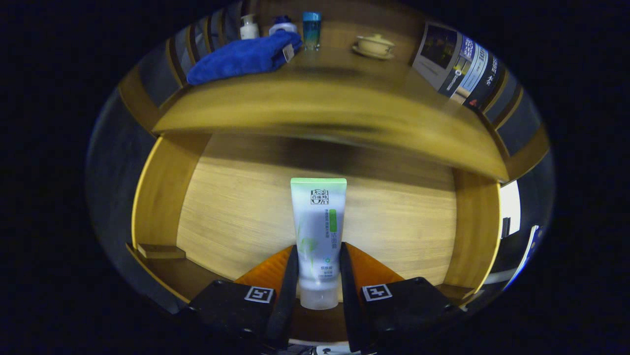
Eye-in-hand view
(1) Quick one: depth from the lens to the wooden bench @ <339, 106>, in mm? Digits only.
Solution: 132
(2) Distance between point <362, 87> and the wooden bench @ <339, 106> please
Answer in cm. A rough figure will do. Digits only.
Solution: 6
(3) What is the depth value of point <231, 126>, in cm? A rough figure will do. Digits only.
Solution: 12
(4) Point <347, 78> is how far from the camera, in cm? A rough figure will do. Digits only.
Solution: 16
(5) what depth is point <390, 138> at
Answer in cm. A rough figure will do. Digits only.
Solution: 12
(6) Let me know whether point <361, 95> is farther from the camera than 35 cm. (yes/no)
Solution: no
